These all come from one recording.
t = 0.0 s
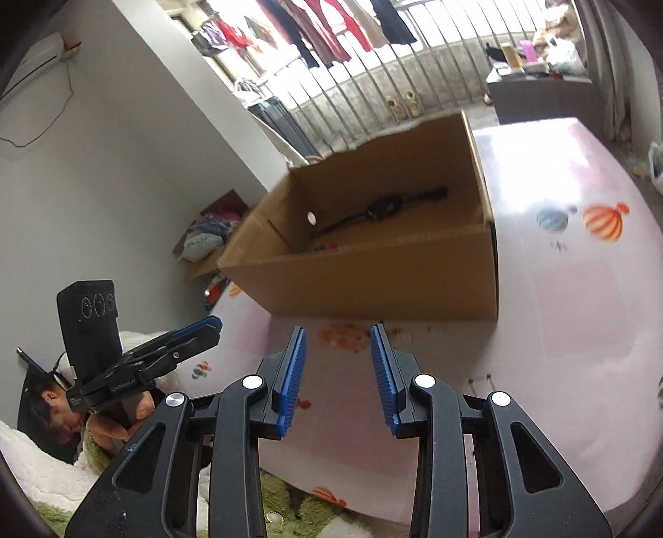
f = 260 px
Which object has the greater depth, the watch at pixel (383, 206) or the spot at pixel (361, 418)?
the watch at pixel (383, 206)

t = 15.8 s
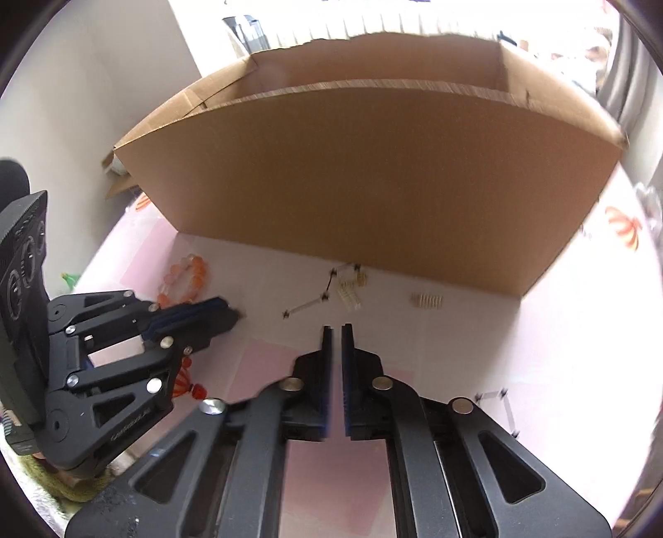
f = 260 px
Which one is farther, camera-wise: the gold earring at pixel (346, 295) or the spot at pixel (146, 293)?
the spot at pixel (146, 293)

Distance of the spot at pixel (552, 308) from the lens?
0.131 meters

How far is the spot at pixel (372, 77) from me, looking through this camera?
0.218 meters

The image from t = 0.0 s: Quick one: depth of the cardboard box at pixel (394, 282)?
0.205 meters

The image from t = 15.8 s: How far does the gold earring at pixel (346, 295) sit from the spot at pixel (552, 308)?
0.147 meters

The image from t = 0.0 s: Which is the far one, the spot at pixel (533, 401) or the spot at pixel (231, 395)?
the spot at pixel (533, 401)

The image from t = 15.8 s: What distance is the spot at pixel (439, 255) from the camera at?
0.137 meters

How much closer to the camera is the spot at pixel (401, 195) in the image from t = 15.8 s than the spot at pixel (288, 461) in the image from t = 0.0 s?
0.098 meters

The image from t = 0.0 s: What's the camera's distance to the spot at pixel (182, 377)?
0.394 meters

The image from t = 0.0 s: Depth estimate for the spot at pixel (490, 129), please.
0.417 meters

